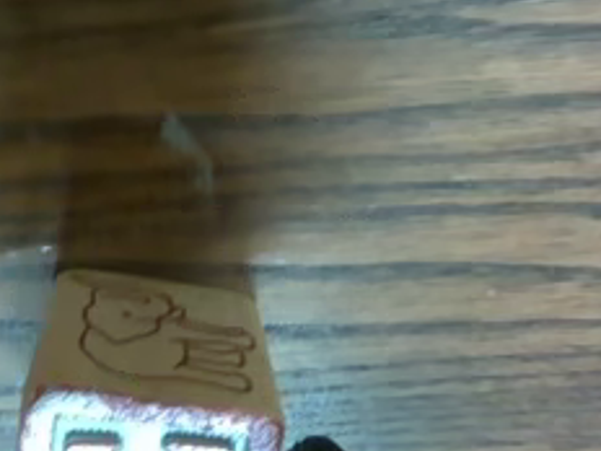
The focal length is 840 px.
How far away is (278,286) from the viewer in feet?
0.411

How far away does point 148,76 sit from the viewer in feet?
0.363

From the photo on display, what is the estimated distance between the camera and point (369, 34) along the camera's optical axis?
0.373 feet

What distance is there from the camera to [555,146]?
12.4 centimetres

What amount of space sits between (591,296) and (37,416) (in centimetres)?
8.3

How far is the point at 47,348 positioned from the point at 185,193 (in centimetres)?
3.1

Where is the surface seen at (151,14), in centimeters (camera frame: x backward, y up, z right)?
(-10.8, 2.8, -2.0)

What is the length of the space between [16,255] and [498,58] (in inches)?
2.82

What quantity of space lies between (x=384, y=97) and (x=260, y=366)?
0.040m

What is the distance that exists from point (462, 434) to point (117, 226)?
6.3 centimetres

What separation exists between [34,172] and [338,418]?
6.0 cm

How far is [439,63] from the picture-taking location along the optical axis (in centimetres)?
11.7

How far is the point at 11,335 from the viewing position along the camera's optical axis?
4.78 inches

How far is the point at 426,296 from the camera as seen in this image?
130 millimetres

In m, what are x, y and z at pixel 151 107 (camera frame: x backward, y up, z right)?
(-0.112, 0.016, -0.020)

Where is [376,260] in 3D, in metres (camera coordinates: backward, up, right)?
(-0.126, -0.005, 0.010)

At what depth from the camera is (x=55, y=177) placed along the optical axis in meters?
0.114

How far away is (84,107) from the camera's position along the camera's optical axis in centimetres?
11.1
